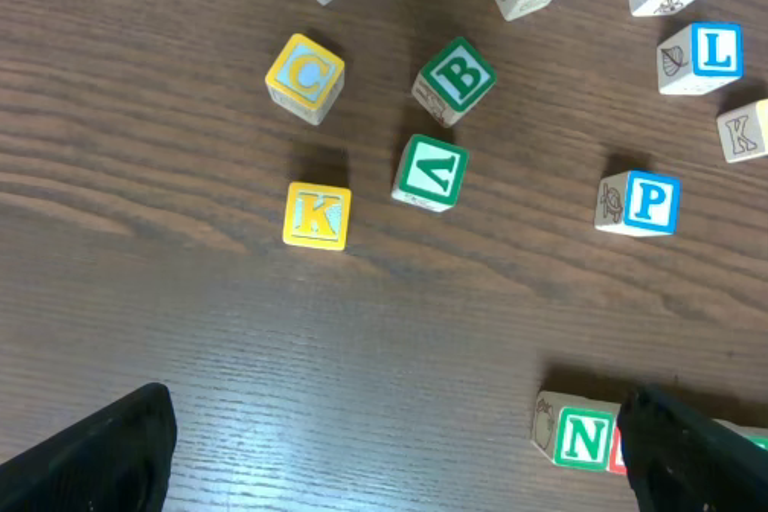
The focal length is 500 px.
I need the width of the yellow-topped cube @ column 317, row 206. Maybe 29 mm.
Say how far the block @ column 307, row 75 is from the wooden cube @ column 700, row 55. ~212 mm
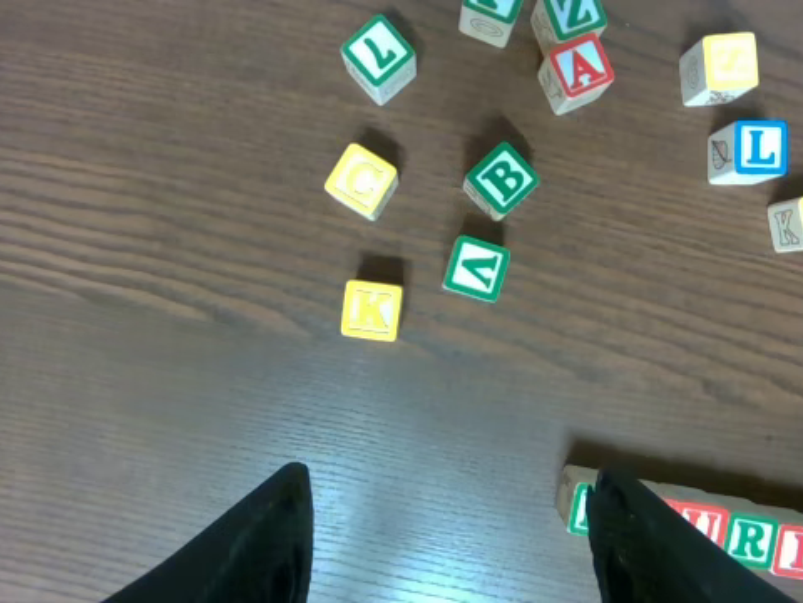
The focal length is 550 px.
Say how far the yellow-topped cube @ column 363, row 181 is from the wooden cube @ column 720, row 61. ~208 mm
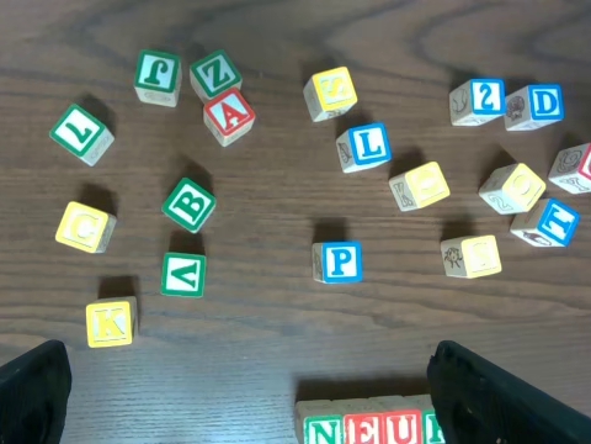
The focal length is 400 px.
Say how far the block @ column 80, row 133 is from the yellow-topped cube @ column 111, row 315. ~131 mm
